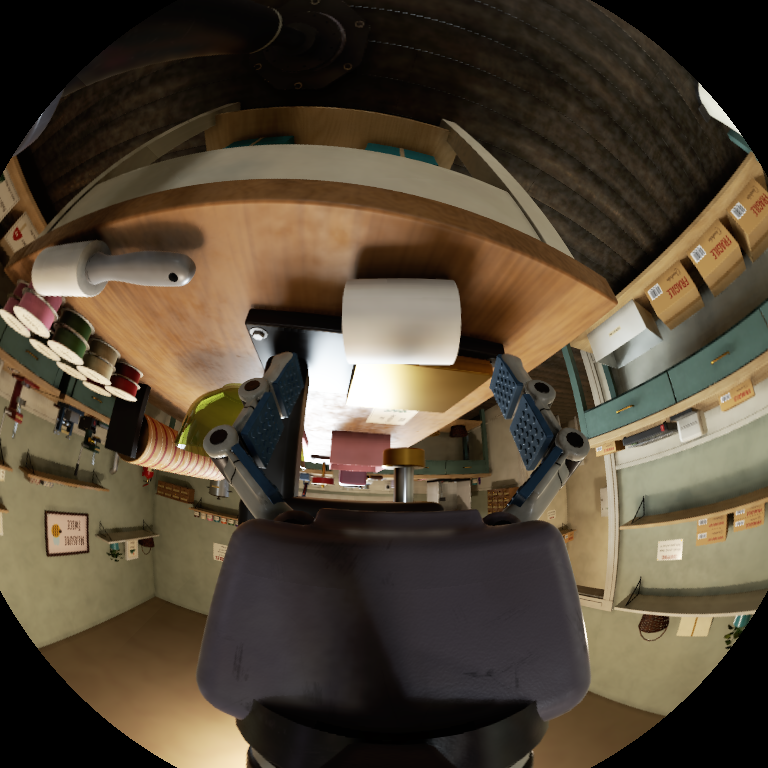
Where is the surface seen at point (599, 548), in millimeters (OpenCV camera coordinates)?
(3452, 2635, 2599)

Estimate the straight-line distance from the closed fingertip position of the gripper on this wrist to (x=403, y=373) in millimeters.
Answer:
134

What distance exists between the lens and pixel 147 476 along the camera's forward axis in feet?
7.072

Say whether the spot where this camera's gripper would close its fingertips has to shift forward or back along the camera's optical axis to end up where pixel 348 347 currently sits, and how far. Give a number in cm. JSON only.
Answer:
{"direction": "forward", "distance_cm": 4.1}

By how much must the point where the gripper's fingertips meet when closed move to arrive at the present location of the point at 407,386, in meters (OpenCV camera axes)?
(0.020, 0.011, 0.164)

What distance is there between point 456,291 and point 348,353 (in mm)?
88

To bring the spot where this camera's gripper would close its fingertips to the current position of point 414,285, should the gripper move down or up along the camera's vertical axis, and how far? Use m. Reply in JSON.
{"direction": "up", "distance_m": 0.061}

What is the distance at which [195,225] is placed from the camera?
135mm

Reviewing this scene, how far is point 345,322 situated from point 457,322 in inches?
2.96

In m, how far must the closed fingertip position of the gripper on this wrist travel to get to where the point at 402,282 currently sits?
0.075

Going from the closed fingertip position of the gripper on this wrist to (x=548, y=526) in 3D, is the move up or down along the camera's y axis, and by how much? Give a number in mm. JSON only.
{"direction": "down", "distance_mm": 39}

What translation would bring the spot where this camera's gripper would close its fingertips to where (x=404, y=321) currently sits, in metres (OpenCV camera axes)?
(0.006, -0.033, 0.030)

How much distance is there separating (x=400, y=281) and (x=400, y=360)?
0.190 ft

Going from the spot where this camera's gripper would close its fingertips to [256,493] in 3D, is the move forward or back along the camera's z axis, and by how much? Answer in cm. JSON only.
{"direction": "back", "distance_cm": 7.2}

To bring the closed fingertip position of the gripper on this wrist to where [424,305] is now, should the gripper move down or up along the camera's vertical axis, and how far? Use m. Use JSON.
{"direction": "up", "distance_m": 0.044}

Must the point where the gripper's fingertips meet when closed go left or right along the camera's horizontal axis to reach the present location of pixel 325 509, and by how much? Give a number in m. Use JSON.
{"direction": "left", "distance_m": 0.021}

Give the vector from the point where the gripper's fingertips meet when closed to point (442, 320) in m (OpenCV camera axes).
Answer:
(0.032, -0.034, 0.029)

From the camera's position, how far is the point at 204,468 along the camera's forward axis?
72.2 centimetres

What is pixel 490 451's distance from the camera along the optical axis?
3.096m

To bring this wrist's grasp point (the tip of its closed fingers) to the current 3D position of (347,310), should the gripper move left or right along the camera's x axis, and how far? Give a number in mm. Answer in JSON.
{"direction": "left", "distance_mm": 32}
